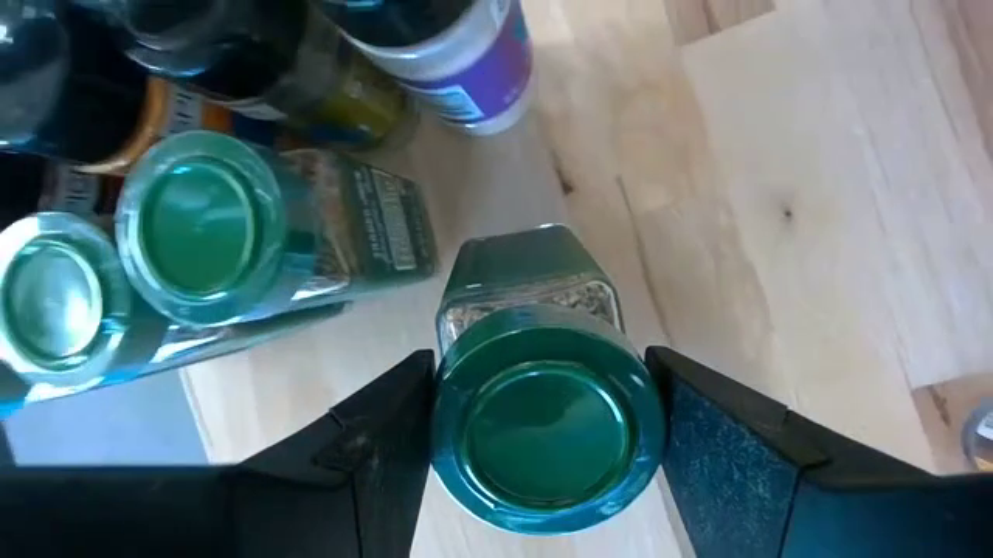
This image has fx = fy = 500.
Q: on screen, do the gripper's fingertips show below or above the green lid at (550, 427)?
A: Above
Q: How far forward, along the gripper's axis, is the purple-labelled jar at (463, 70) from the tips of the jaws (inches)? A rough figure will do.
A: 2
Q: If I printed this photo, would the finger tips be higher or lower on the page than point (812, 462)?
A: Higher
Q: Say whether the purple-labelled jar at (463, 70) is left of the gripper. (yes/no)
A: Yes
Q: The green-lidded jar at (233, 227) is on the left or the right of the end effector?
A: left
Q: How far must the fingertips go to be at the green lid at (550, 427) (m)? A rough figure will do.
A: 0.02
